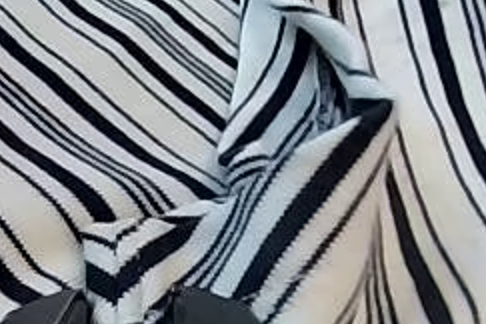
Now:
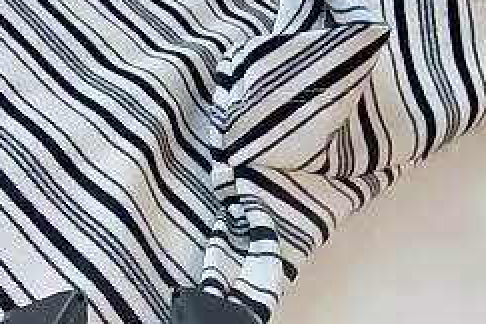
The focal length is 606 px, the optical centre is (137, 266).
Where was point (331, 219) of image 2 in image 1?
out of view
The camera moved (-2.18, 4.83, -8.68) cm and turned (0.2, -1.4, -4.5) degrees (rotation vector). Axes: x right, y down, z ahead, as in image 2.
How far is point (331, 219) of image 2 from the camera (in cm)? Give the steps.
Same point in image 1: out of view, so can't triangulate
Depth by eye ≈ 17.1 cm
